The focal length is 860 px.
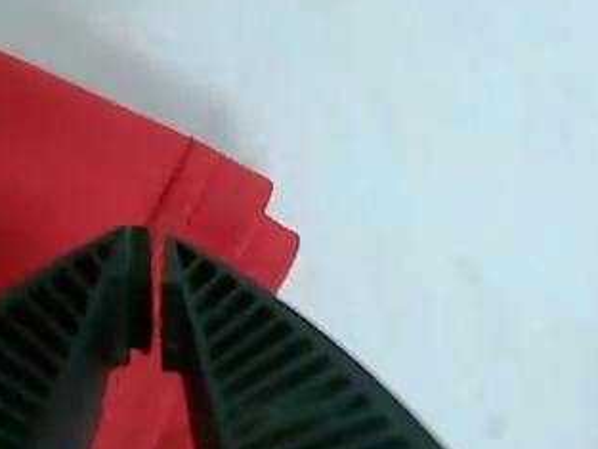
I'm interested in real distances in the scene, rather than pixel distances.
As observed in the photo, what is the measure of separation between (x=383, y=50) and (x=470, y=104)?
2.1cm

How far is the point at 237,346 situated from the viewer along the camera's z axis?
106mm

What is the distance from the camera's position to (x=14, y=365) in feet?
0.327

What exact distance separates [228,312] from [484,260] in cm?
8.7

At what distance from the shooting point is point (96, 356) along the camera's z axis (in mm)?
114

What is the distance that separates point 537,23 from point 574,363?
73 millimetres

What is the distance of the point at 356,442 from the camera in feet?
0.303

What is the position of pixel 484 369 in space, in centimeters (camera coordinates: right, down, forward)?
(3.9, 3.0, 19.4)

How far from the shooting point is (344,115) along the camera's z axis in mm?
175

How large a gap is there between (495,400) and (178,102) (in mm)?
94

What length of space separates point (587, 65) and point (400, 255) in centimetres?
5.3

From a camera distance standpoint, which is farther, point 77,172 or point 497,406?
point 497,406

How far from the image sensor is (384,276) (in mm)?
186

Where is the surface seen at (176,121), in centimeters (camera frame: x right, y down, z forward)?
(-2.4, -2.1, 17.1)

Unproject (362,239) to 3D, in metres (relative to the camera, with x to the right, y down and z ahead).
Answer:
(0.013, 0.003, 0.183)

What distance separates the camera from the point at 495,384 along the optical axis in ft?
0.641

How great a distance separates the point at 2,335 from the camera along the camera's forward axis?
0.346ft

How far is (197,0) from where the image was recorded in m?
0.165

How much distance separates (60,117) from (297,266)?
6.0cm

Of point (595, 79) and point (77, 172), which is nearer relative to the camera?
point (77, 172)
